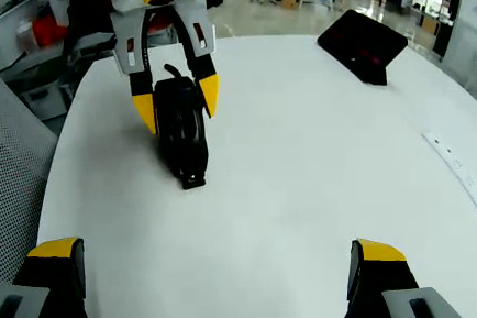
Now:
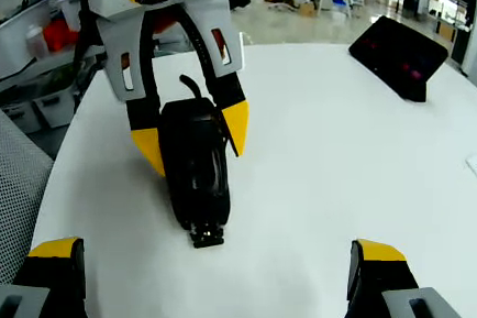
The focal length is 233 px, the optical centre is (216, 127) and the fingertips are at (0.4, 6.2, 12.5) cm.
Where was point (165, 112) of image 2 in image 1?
[157, 87]
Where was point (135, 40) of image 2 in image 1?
[138, 29]
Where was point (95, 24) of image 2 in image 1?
[105, 17]
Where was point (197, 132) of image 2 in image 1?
[182, 97]
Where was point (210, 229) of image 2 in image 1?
[194, 173]
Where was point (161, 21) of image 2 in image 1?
[157, 17]
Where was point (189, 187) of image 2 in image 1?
[179, 137]
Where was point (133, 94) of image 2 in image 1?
[135, 68]
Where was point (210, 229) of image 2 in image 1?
[195, 173]
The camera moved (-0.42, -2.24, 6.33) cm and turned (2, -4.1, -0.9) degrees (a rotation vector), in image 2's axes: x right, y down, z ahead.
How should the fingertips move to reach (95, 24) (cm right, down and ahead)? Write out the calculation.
Same point in image 1: (105, 17)
Lens distortion: noticeable, but triangulation still works here
With the camera's turn undone = (105, 17) rotated by (-2, 4.1, 0.9) degrees = (128, 28)
Disparity in x = 128 - 95 = 33 px
Pixels from centre = 128 - 216 = -88 px
Depth = (focal length * move right - pixels from centre * move ahead) / disparity = (233 * (-0.42) - (-88) * 6.33) / 33 = (-97.86 - (-557.04)) / 33 = 459.18 / 33 = 13.9 cm
Right of the camera: about -8.7 cm
Down from the camera: about -7.4 cm
Offset = (right, down, depth) - fingertips = (-8.7, -7.4, 13.9) - (0.4, 6.2, 12.5) = (-9.1, -13.6, 1.4) cm
Between the fingers? no
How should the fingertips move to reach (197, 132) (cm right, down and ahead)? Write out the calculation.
Same point in image 1: (182, 97)
Lens distortion: small
With the camera's turn undone = (182, 97) rotated by (-2, 4.1, 0.9) degrees = (199, 105)
Disparity in y = 105 - 132 = -27 px
Pixels from centre = 105 - 127 = -22 px
Depth = (focal length * move down - pixels from centre * move ahead) / disparity = (233 * (-2.24) - (-22) * 6.33) / (-27) = (-521.92 - (-139.26)) / (-27) = -382.66 / (-27) = 14.2 cm
Right of the camera = (x - centre x) * depth / focal length = (197 - 216) * 14.2 / 233 = -1.2 cm
Down from the camera = (y - centre y) * depth / focal length = (132 - 127) * 14.2 / 233 = 0.3 cm
Offset = (right, down, depth) - fingertips = (-1.2, 0.3, 14.2) - (0.4, 6.2, 12.5) = (-1.6, -5.9, 1.7) cm
Between the fingers? no
